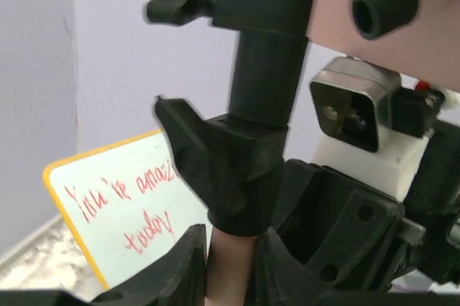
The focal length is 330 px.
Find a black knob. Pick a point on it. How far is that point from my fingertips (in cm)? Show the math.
Where the fingertips would meet: pixel (232, 234), depth ≈ 14.9 cm
Black knob: pixel (382, 8), depth ≈ 9.9 cm
Forward = object depth − fingertip depth = 9.9 − 14.9 = -5.0 cm
Right of the fingertips ≈ 4.8 cm
Down from the fingertips ≈ -7.4 cm
Straight-line distance = √(forward² + right² + down²) = √((-5.0)² + 4.8² + (-7.4)²) = 10.1 cm
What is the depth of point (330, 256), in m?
0.157
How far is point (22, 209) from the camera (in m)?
0.657
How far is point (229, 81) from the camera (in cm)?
69.6
